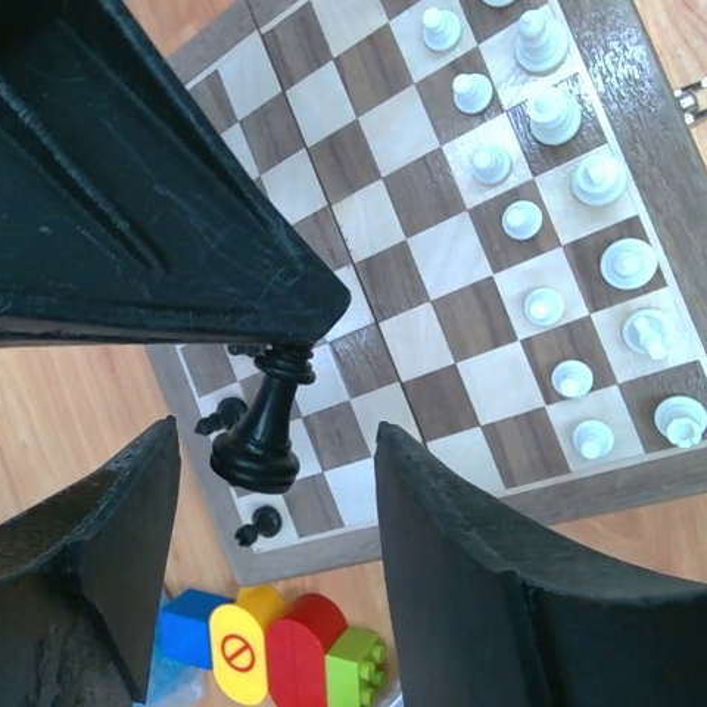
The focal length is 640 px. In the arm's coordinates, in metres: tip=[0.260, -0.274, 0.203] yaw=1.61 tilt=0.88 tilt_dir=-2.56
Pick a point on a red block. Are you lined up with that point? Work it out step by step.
Red block: at (305, 632)
Where the gripper would land, going straight down: (277, 434)
Error right in the picture ≈ -0.077 m, after correcting for the viewing angle (in raw pixels, the point is right of the landing spot)
Error up in the picture ≈ -0.163 m
Picture right, in the arm's axes = (cos(yaw), sin(yaw)) = (cos(1.61), sin(1.61)) = (-0.039, 0.999)
Picture up, in the arm's axes = (-sin(yaw), cos(yaw)) = (-0.999, -0.039)
Move = error right * picture right + error up * picture up = -0.077 * (-0.039, 0.999) + (-0.163) * (-0.999, -0.039) = (0.166, -0.071) m
New position = tip + move = (0.260, -0.274) + (0.166, -0.071) = (0.426, -0.345) m
Distance to move = sqrt(0.166^2 + (-0.071)^2) = 0.181 m
Lined up (within 0.02 m)? 0.181 >= 0.02, so no
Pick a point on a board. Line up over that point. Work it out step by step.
Board: at (317, 80)
Where the gripper would land, going straight down: (277, 434)
Error right in the picture ≈ -0.080 m, after correcting for the viewing angle (in raw pixels, the point is right of the landing spot)
Error up in the picture ≈ 0.123 m
Picture right, in the arm's axes = (cos(yaw), sin(yaw)) = (cos(1.61), sin(1.61)) = (-0.039, 0.999)
Picture up, in the arm's axes = (-sin(yaw), cos(yaw)) = (-0.999, -0.039)
Move = error right * picture right + error up * picture up = -0.080 * (-0.039, 0.999) + 0.123 * (-0.999, -0.039) = (-0.120, -0.085) m
New position = tip + move = (0.260, -0.274) + (-0.120, -0.085) = (0.140, -0.359) m
Distance to move = sqrt((-0.120)^2 + (-0.085)^2) = 0.147 m
Already lined up (within 0.02 m)? 0.147 >= 0.02, so no
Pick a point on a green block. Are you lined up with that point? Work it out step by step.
Green block: at (357, 654)
Where the gripper would land, going straight down: (277, 434)
Error right in the picture ≈ -0.051 m, after correcting for the viewing angle (in raw pixels, the point is right of the landing spot)
Error up in the picture ≈ -0.172 m
Picture right, in the arm's axes = (cos(yaw), sin(yaw)) = (cos(1.61), sin(1.61)) = (-0.039, 0.999)
Picture up, in the arm's axes = (-sin(yaw), cos(yaw)) = (-0.999, -0.039)
Move = error right * picture right + error up * picture up = -0.051 * (-0.039, 0.999) + (-0.172) * (-0.999, -0.039) = (0.174, -0.044) m
New position = tip + move = (0.260, -0.274) + (0.174, -0.044) = (0.434, -0.318) m
Distance to move = sqrt(0.174^2 + (-0.044)^2) = 0.179 m
Lined up (within 0.02 m)? 0.179 >= 0.02, so no
